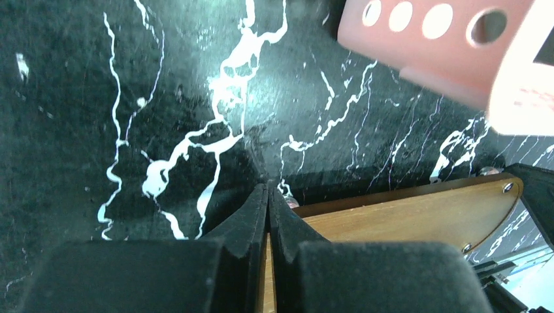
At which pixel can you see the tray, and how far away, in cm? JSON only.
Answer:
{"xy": [405, 218], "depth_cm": 20.4}

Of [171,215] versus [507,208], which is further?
[507,208]

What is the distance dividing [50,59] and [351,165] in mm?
162

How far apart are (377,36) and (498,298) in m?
0.531

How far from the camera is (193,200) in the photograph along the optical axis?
0.148 metres

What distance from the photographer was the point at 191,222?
0.508 ft

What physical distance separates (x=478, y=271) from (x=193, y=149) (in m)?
0.507

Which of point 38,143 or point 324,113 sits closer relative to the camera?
point 38,143

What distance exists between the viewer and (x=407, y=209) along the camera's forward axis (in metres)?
0.199

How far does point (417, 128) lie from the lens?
196 millimetres

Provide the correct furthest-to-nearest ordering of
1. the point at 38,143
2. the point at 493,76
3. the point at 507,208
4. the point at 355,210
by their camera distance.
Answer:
the point at 507,208 → the point at 355,210 → the point at 38,143 → the point at 493,76

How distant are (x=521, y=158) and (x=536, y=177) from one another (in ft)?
0.153

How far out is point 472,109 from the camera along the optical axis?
8.39 inches

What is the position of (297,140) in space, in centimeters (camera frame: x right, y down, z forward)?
(1.4, -1.0, 15.7)

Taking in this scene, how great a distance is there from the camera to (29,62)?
0.092 metres

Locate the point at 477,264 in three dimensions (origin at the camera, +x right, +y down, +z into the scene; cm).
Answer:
(31.5, 16.2, 42.7)

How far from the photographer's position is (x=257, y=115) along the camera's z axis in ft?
0.454

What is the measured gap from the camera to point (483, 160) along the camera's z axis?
0.858ft
